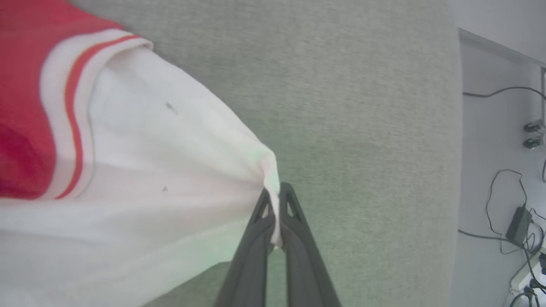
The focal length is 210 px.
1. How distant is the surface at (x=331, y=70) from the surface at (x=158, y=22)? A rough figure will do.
13 centimetres
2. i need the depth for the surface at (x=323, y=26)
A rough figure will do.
15 centimetres
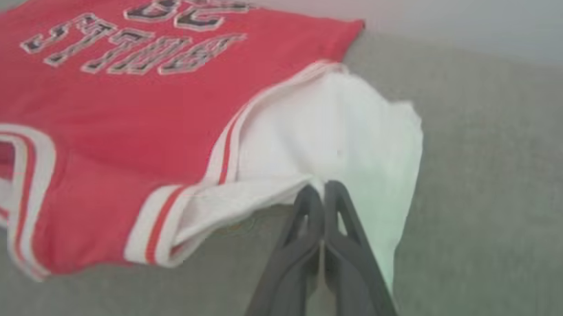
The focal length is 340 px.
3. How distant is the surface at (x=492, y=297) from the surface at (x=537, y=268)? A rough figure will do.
3 centimetres
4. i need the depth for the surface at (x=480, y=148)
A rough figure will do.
20 centimetres
